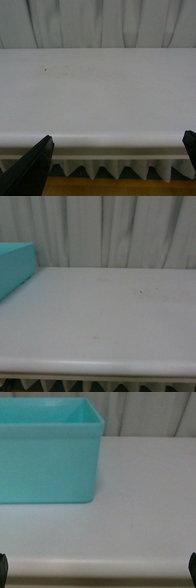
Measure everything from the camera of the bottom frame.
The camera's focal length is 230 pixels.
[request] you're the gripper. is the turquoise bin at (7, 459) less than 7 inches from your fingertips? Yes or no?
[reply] No
